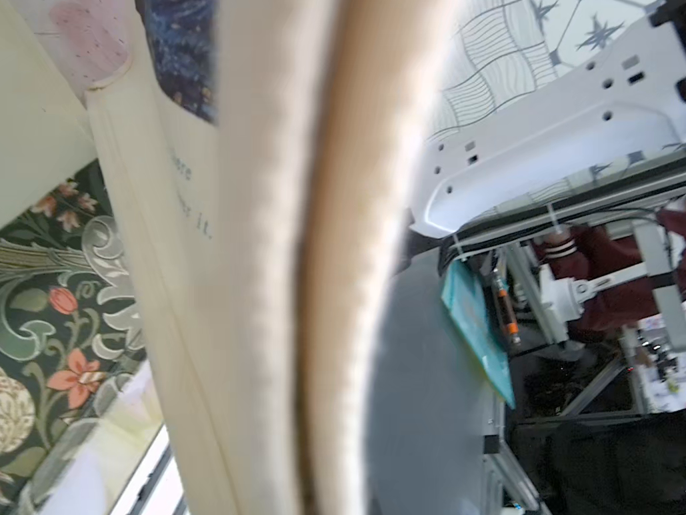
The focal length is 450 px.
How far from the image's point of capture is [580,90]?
0.895 ft

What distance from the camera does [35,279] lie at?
26.1 centimetres

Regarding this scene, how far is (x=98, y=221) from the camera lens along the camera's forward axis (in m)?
0.30

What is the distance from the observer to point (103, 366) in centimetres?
28.1

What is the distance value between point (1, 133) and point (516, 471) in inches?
32.60

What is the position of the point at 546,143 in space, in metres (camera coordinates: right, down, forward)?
(0.126, -0.067, 0.283)

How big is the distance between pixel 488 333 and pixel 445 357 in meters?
0.19

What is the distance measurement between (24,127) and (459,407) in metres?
0.64

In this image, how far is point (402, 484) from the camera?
0.52m

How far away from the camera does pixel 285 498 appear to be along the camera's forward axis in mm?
64

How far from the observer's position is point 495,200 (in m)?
0.32

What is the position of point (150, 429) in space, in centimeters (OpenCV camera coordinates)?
(-13.1, 10.9, 30.2)

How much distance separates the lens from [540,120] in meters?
0.29

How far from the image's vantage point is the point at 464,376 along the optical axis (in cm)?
74.6

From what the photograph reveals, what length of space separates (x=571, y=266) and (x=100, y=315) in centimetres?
132.3

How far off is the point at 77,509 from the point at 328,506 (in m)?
0.26

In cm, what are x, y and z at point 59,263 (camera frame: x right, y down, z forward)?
(-17.7, 0.3, 27.4)

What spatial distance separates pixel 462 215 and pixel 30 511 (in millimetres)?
312
